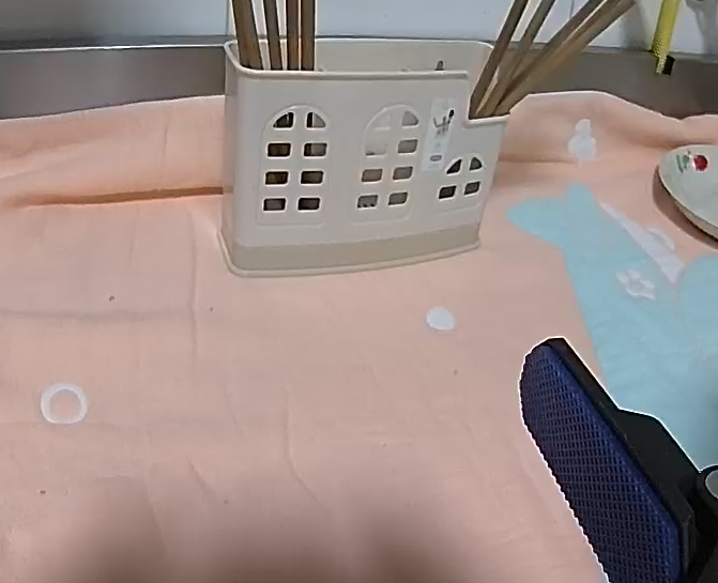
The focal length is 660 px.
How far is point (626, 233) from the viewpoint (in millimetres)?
540

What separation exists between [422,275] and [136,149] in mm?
231

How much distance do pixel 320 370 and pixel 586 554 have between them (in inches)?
7.01

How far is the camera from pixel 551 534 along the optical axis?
0.298 m

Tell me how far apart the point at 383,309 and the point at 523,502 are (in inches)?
6.33

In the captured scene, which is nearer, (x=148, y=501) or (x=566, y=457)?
(x=566, y=457)

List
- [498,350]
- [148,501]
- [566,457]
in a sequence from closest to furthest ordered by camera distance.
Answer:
[566,457] < [148,501] < [498,350]

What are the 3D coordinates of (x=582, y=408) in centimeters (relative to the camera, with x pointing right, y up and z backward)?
(3.3, -1.8, -9.4)

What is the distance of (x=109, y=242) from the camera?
1.419 feet

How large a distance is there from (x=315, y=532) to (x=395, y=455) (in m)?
0.063

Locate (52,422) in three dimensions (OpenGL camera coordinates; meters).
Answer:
(-0.151, -0.072, -0.306)

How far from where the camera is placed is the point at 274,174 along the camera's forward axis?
39.4cm

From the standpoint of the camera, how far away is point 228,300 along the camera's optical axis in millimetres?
409

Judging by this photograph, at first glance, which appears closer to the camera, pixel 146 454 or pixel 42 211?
pixel 146 454

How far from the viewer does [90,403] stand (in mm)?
321

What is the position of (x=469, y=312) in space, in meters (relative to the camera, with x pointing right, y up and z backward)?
(0.073, -0.015, -0.434)

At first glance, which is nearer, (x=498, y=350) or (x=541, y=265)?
(x=498, y=350)

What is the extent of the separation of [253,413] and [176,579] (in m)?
0.105

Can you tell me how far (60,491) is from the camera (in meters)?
0.275

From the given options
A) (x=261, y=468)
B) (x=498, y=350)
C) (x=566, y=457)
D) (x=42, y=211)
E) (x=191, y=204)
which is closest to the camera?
(x=566, y=457)

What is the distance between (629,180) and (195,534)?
0.521 meters

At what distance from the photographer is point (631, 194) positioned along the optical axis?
594 millimetres

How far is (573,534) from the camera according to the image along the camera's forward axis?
0.299m
